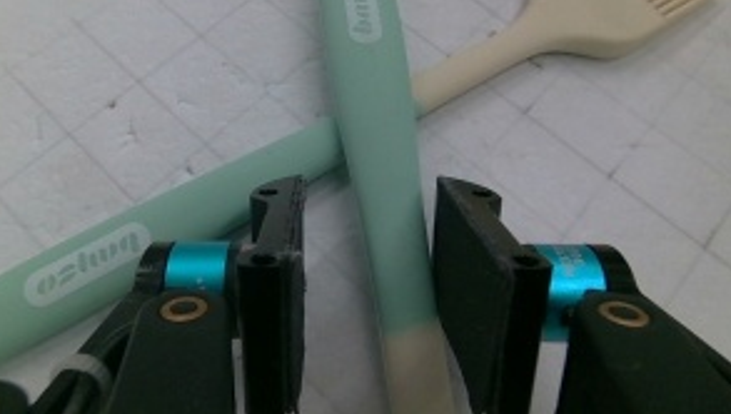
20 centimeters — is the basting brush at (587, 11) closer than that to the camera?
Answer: Yes.
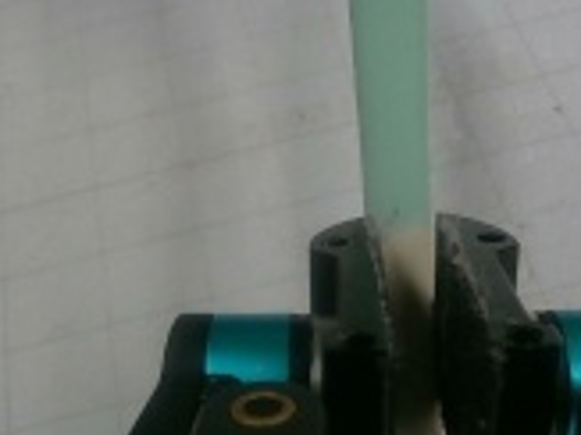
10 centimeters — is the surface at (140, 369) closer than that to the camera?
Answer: No.
